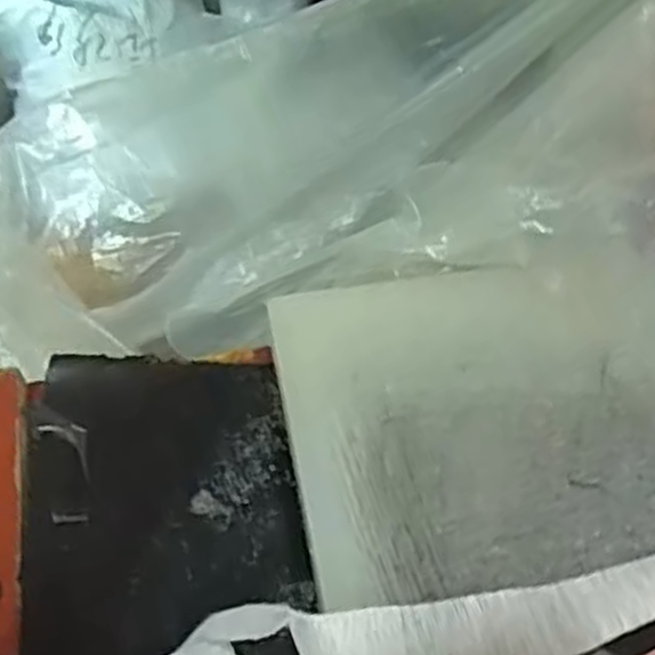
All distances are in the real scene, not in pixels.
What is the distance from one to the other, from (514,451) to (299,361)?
0.130 m

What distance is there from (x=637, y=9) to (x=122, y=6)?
866 millimetres

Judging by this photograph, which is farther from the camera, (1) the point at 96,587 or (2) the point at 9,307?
(2) the point at 9,307

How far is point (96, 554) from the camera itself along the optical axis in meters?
0.417

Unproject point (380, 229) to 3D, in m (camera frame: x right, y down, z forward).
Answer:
(0.031, -0.055, 0.494)

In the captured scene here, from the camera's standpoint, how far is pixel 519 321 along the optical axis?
473 millimetres

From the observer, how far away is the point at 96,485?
42.8 cm

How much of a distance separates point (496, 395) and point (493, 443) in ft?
0.099

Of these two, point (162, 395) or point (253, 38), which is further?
point (253, 38)

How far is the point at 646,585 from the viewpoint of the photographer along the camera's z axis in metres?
0.380

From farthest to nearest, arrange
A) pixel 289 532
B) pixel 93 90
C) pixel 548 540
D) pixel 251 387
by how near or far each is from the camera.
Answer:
pixel 93 90 → pixel 251 387 → pixel 289 532 → pixel 548 540

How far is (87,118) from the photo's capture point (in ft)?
2.209

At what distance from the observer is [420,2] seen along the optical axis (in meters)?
0.526

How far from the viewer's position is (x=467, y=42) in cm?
52.2

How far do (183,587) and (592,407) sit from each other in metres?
0.228

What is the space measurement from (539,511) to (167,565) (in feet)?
0.602

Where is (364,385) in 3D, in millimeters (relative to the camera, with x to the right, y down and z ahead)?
(21, 32, 464)

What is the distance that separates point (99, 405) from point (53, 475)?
0.042m

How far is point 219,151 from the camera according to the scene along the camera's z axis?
70.2 centimetres

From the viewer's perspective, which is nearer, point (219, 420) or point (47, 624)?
point (47, 624)

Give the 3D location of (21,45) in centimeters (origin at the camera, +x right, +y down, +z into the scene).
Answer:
(-38.0, -35.3, 116.1)

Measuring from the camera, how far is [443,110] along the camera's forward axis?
0.525 metres

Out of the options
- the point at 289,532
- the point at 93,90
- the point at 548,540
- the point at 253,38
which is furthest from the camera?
the point at 93,90
